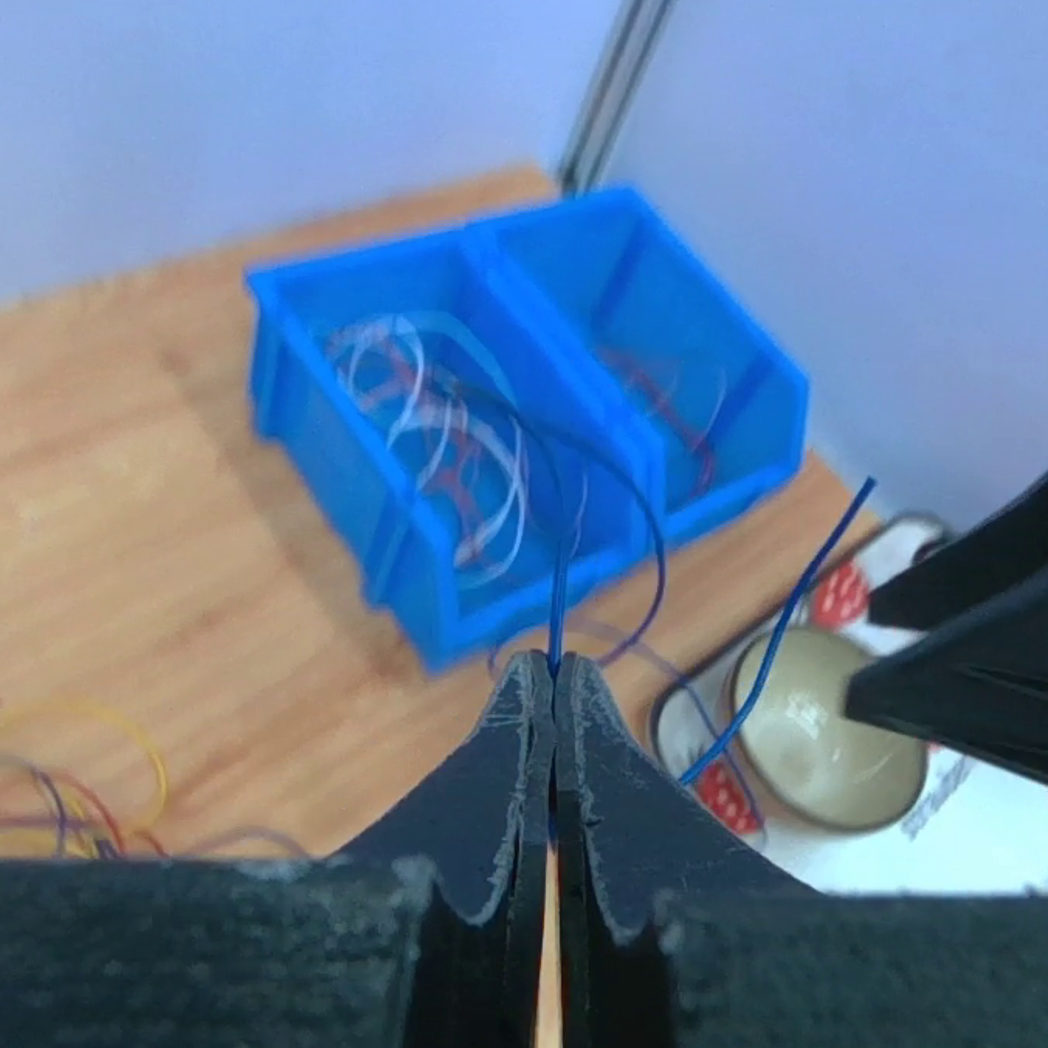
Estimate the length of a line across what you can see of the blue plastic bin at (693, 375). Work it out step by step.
Actual span ≈ 24.6 cm
Opposite edges: (574, 199), (760, 497)
Apparent span = √((760 − 574)² + (497 − 199)²) = 351 px
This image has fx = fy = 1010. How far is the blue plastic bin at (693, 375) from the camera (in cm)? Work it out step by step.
Distance from the camera = focal length × actual span ÷ apparent span = 1010 × 24.6 ÷ 351 = 70.8 cm
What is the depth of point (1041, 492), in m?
0.352
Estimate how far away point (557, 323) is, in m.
0.625
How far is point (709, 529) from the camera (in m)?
0.689
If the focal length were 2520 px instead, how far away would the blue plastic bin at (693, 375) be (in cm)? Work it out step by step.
Distance from the camera = focal length × actual span ÷ apparent span = 2520 × 24.6 ÷ 351 = 176.6 cm
